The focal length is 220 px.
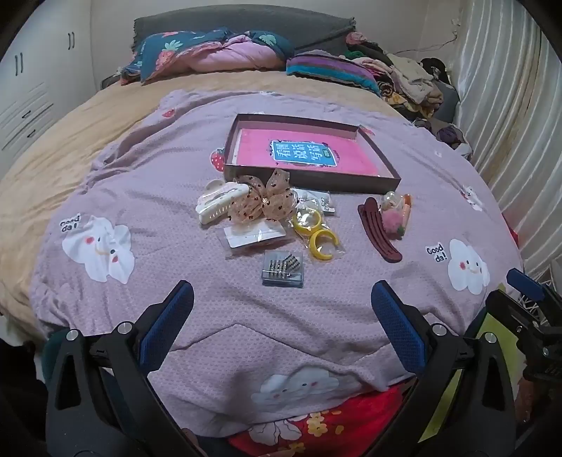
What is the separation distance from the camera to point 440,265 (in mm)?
264

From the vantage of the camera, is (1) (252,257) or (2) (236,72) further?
(2) (236,72)

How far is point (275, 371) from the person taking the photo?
0.594 feet

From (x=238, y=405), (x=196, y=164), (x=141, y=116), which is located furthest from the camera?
(x=141, y=116)

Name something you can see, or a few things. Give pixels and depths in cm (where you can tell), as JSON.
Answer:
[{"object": "little clear case", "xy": [283, 269]}, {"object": "spotted bow", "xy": [263, 200], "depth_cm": 27.0}, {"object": "clear bag", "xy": [316, 234]}, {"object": "purple blanket", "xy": [316, 316], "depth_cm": 20.4}, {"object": "flat brown box", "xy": [379, 185], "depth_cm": 33.9}, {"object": "pink book", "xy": [253, 148], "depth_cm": 40.3}]

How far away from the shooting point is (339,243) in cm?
27.0

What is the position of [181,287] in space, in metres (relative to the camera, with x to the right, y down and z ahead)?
(-0.049, 0.031, 0.096)

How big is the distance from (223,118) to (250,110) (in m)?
0.094

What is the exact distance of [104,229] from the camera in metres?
0.237

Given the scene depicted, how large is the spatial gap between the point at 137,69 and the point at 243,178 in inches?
54.86

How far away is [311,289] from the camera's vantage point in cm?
22.5

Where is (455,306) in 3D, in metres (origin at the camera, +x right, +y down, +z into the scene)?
(0.258, 0.122, 0.224)

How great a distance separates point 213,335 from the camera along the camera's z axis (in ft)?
0.607

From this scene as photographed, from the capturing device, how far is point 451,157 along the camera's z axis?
557 millimetres

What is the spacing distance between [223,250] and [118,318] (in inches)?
6.02

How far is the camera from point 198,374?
0.160 m

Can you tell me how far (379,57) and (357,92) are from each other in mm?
917

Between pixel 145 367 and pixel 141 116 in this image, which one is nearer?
pixel 145 367
